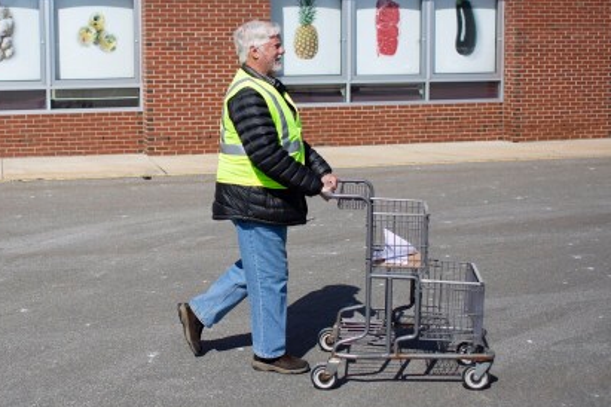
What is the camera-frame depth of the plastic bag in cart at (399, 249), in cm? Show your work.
Edges: (376, 245), (419, 264)
Physical size across the line of sight: about 24.9 cm
Apparent size = sqrt((419 - 376)^2 + (264 - 245)^2) = 47 px
Focal length: about 1020 px
Depth = focal length * physical size / apparent size = 1020 * 24.9 / 47 = 540.4 cm
